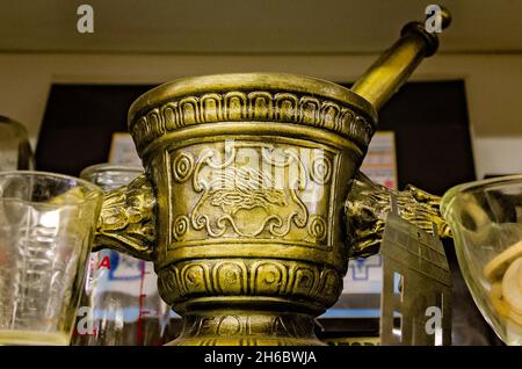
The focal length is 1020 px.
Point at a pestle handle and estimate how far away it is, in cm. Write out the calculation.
Position in the image: (399, 62)
Opposite edges: (364, 98), (448, 12)
Size in the image = √((448 - 364)² + (98 - 12)²) = 120 px
Real size ≈ 6.7 cm
Depth = focal length × real size / size in the image = 1020 × 6.7 / 120 = 57.0 cm
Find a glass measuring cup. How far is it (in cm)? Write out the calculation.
Position in the image: (118, 287)
Opposite edges: (109, 164), (125, 342)
Size in the image = √((125 - 109)² + (342 - 164)²) = 179 px
Real size ≈ 10.3 cm
Depth = focal length × real size / size in the image = 1020 × 10.3 / 179 = 58.7 cm
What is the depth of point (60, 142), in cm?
73.8
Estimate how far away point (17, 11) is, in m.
0.70
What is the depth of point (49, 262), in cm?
43.3
